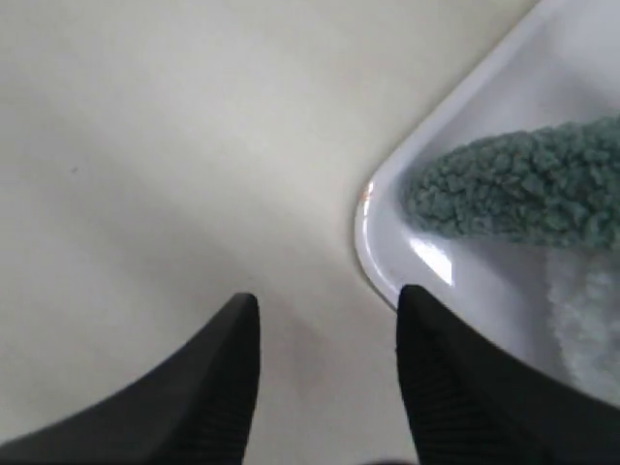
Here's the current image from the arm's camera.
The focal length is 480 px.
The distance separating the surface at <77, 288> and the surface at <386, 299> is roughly 0.114 m.
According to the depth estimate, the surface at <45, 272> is 0.174 m from the camera.
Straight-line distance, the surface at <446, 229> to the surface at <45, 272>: 0.144 m.
